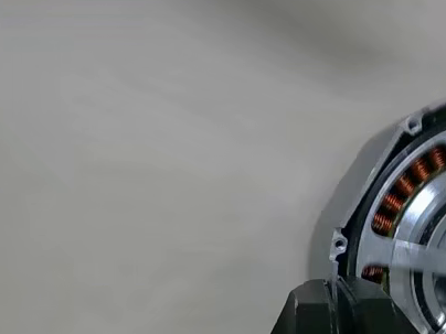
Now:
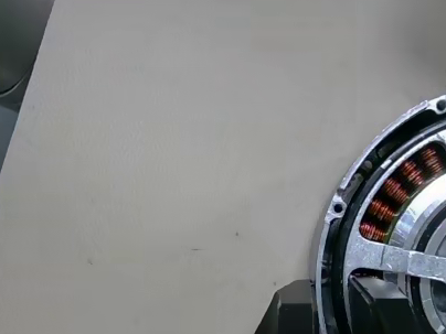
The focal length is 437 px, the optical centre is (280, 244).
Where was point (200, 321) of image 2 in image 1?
[60, 287]
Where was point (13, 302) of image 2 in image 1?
out of view
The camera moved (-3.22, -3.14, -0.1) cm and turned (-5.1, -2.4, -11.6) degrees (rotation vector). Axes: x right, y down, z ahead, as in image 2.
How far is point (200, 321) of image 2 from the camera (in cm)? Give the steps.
Match in image 1: (60, 287)
Lens distortion: small
Without the rotation = (60, 287) rotated by (5.1, 2.4, 11.6) degrees = (82, 205)
Shift in x = 82 − 200 = -118 px
Pixels from centre = 82 − 280 = -198 px
Depth = (focal length × move right − pixels from centre × move ahead) / shift = (437 × (-3.22) − (-198) × (-0.1)) / (-118) = (-1407.14 − 19.8) / (-118) = -1426.94 / (-118) = 12.1 cm
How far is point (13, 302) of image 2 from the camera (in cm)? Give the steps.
Match in image 1: out of view, so can't triangulate
Depth by eye ≈ 11.1 cm
